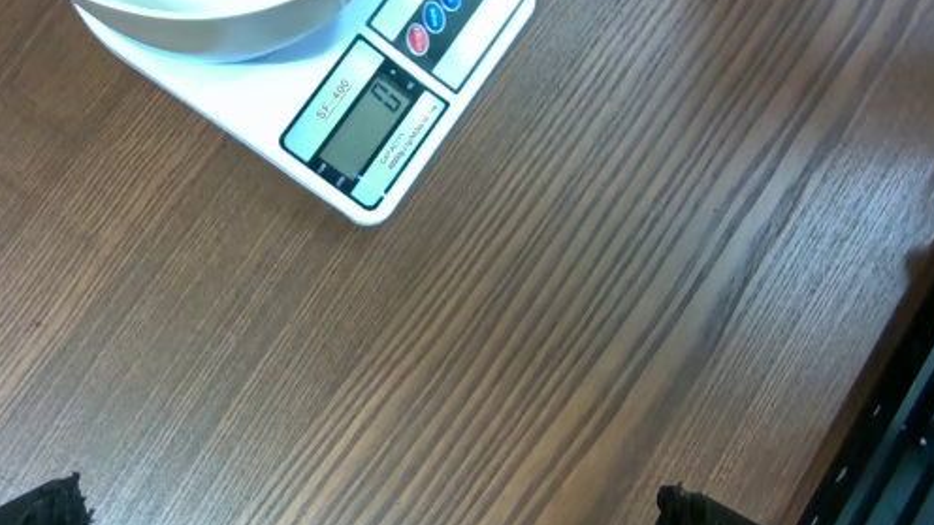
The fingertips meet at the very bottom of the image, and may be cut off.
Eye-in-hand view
the scale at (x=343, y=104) L/R of the jaws: left
vertical end effector jog to the scale in wrist frame: 2.9 centimeters up
the scale distance along gripper axis: 22.8 centimeters
